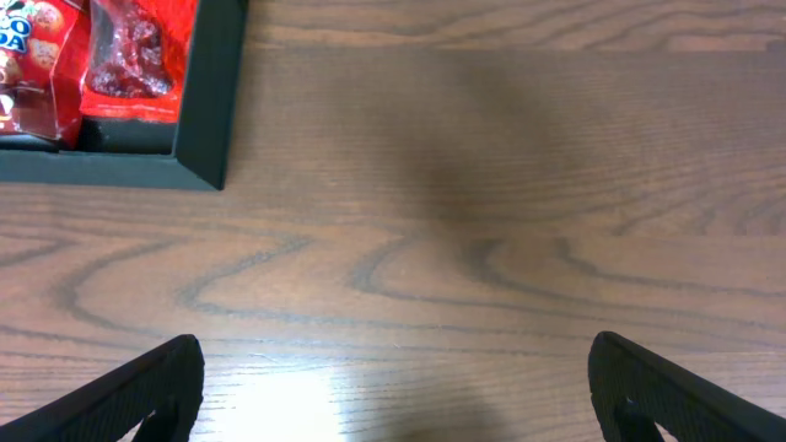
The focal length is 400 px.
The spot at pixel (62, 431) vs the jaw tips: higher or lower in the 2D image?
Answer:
lower
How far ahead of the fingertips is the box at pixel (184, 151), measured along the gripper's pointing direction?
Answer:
19.1 centimeters
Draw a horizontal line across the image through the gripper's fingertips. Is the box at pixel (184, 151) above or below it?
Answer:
above
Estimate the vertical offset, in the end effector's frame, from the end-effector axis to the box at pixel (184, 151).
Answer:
up 0.1 centimeters
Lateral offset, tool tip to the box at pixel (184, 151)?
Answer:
left 14.0 centimeters
